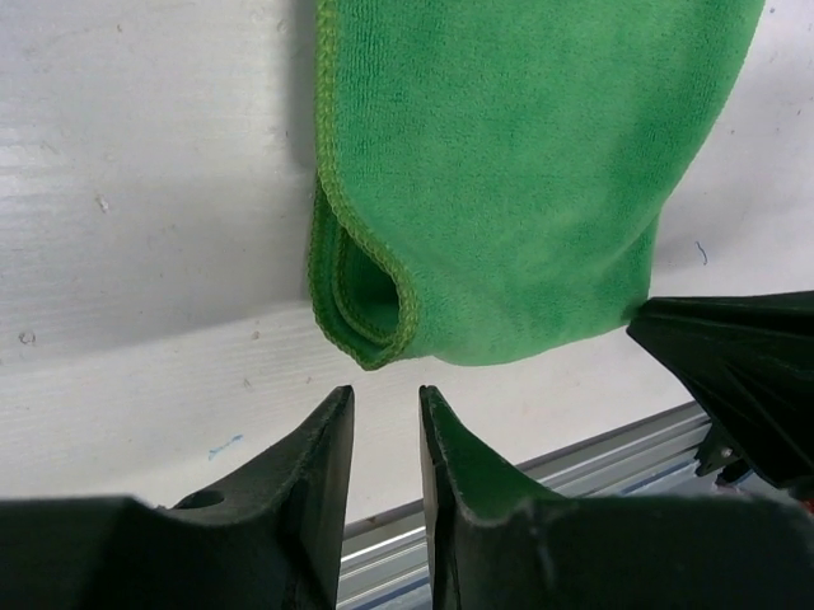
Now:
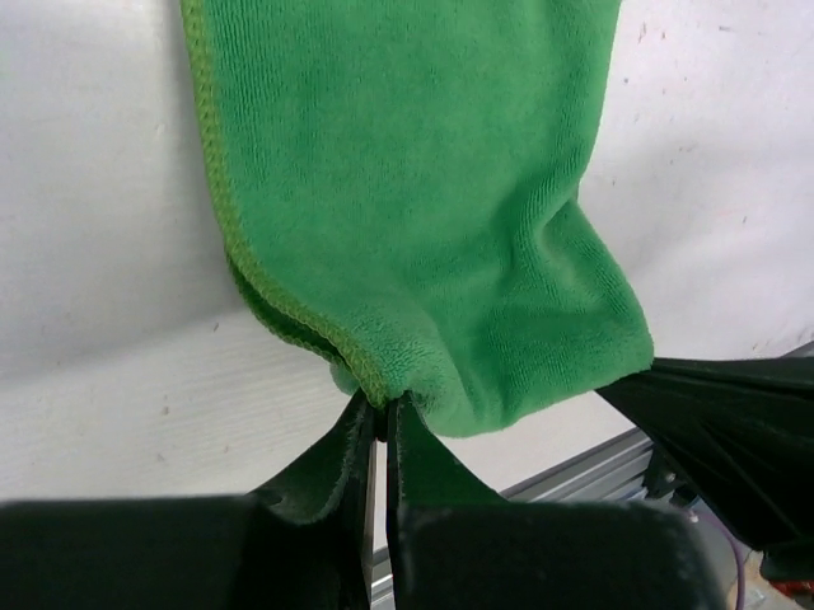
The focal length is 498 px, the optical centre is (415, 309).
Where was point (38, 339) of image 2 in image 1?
[144, 250]
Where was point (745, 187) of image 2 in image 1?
out of view
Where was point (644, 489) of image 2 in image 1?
[696, 462]
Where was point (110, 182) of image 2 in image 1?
[226, 84]
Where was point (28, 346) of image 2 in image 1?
[134, 255]
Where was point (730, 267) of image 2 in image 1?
out of view
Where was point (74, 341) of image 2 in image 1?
[177, 254]
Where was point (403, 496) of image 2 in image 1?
on the gripper
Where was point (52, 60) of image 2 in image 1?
out of view
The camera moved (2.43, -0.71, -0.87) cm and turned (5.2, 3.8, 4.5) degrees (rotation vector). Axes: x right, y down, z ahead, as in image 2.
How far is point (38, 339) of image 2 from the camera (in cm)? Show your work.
Same point in image 1: (144, 250)
Lens distortion: small
With the camera's turn undone = (144, 250) rotated by (-5.2, -3.8, -4.5) degrees = (99, 317)
Parallax in x = 99 - 38 = 61 px
Pixels from centre = 99 - 415 = -316 px
Depth = (focal length · move right - pixels from centre · move ahead) / parallax = (498 · 2.43 - (-316) · (-0.87)) / 61 = (1210.14 - 274.92) / 61 = 935.22 / 61 = 15.3 cm
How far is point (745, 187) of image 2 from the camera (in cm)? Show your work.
Same point in image 1: out of view, so can't triangulate
Depth by eye ≈ 32.5 cm
